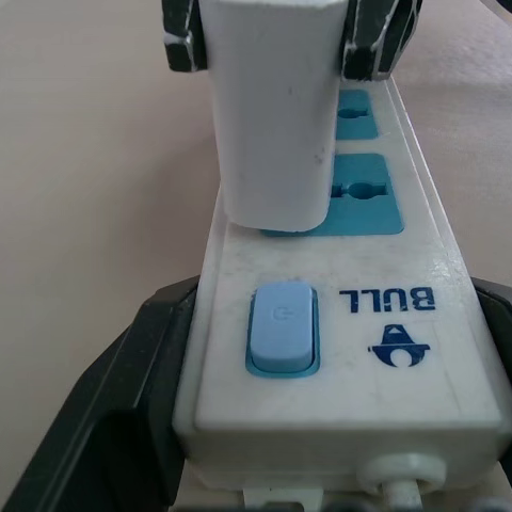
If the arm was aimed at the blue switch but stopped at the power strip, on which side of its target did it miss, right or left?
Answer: right
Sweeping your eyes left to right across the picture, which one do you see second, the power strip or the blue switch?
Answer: the power strip
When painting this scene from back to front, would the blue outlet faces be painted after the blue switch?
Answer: no
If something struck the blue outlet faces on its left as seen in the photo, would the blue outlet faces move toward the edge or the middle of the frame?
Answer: the edge
